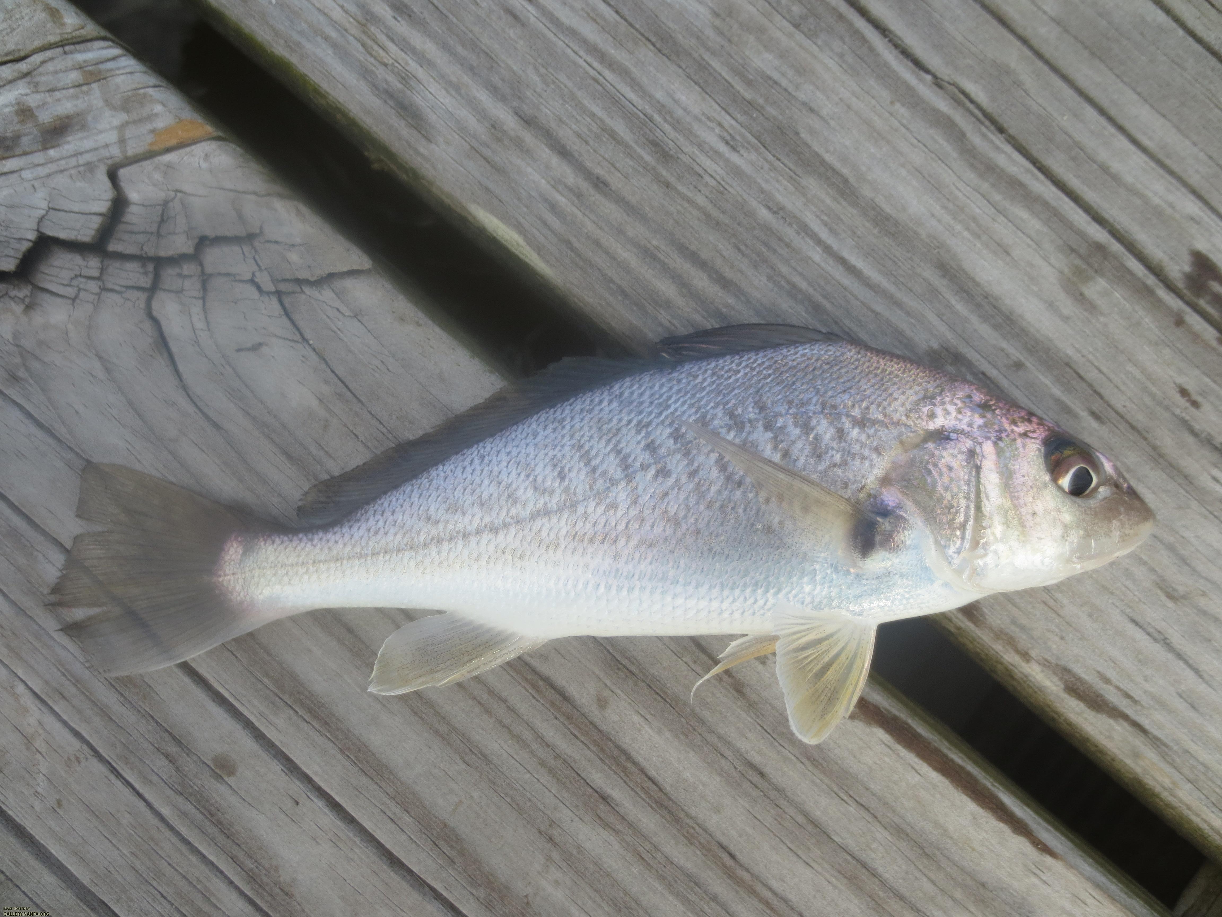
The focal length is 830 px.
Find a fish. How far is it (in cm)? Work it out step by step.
Position in the image: (632, 521)
Edge pixels: (59, 581), (1120, 478)
Size in pixels = sqrt((1120 - 59)^2 + (581 - 478)^2) = 1066 px
Real size: about 22.0 cm
Depth = focal length * real size / size in pixels = 830 * 22.0 / 1066 = 17.1 cm
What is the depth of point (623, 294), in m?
0.204
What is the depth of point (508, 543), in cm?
17.3
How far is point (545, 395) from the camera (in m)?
0.180
